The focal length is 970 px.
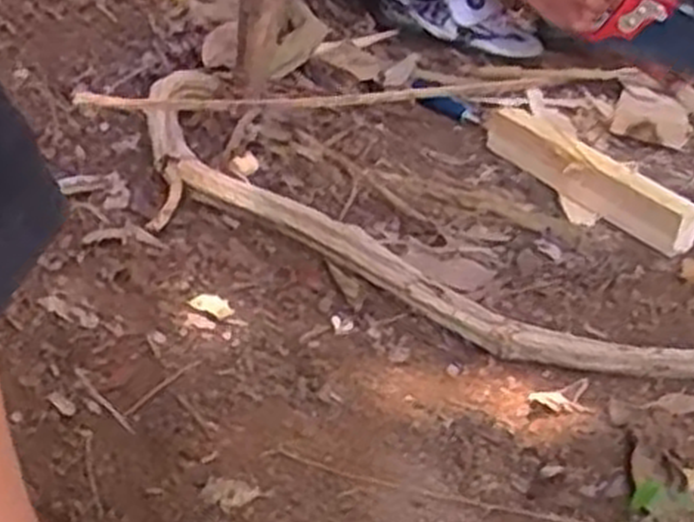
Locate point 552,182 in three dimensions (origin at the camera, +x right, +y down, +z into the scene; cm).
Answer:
(23.0, -8.7, 107.8)

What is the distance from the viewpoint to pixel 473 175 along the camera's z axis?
43.02 inches

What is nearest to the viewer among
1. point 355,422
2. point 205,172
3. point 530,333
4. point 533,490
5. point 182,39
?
point 533,490

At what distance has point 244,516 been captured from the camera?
2.023 feet

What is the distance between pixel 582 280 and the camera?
0.894 metres

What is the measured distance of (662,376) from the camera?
785 millimetres

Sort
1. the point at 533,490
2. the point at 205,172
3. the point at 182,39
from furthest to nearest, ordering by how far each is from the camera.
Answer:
the point at 182,39 → the point at 205,172 → the point at 533,490

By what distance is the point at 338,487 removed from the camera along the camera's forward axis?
2.141ft

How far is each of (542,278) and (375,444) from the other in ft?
0.939

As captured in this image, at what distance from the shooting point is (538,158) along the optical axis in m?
1.098

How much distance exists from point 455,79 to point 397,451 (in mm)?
834

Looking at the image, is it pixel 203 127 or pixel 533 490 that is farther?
pixel 203 127

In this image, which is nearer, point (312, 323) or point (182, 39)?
point (312, 323)

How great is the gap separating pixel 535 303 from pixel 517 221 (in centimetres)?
16.8

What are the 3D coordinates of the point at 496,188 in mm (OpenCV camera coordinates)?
(165, -80, 1068)

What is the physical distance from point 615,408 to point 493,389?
0.314ft

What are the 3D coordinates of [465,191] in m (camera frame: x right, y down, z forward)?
(0.128, -0.075, 1.045)

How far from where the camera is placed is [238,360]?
0.761 metres

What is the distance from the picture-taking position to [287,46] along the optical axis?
1.180m

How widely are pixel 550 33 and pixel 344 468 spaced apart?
1250 mm

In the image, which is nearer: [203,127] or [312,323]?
[312,323]

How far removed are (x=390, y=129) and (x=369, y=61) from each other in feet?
0.573

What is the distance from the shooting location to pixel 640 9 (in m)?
1.359
